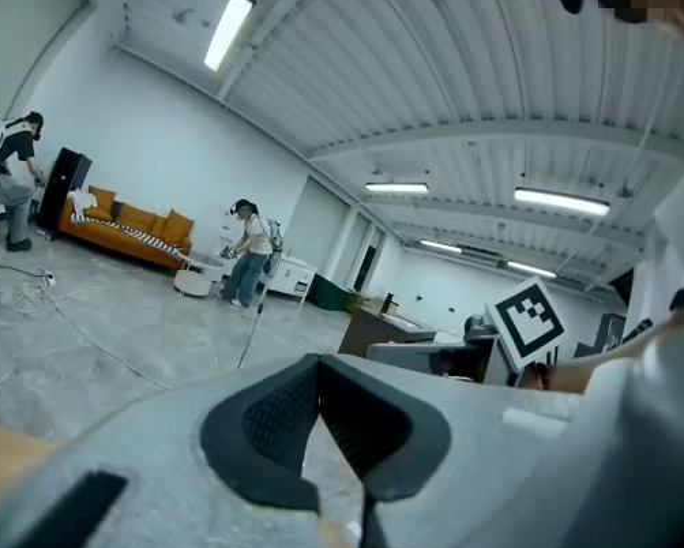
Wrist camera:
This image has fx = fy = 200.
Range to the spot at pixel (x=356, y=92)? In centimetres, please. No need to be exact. approximately 189 cm
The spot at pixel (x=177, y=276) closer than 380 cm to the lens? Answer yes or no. yes
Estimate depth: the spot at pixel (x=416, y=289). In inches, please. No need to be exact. approximately 219 in
